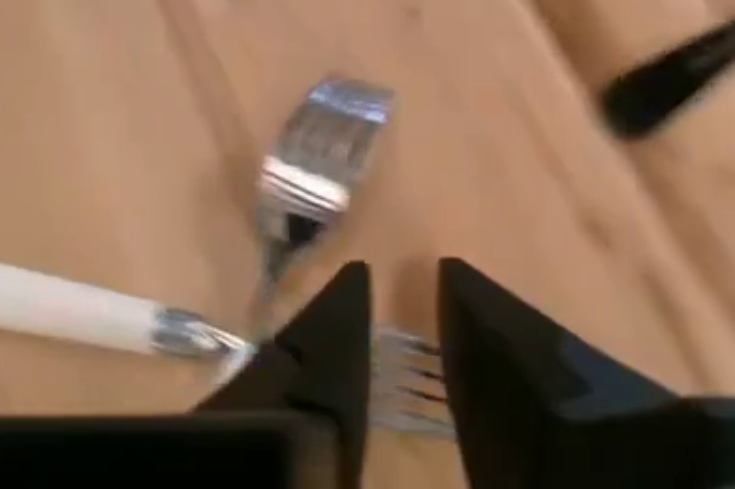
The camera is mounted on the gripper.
Operator: The gripper needs to line up with the white-handled fork at <36, 303>; what side-to-side move does that take, in centimetres? Leave out the unit. Count right as positive.
Robot: -9.5
Operator: In the end effector frame, what up/down move lines me up with the white-handled fork at <36, 303>, in centimetres? Leave out the unit. Positive means down.
Robot: 3.4
Operator: What is the depth gap between the gripper fingertips and the white-handled fork at <36, 303>, along the approach direction only, in centimetres? Leave out the unit.
Robot: 4.8
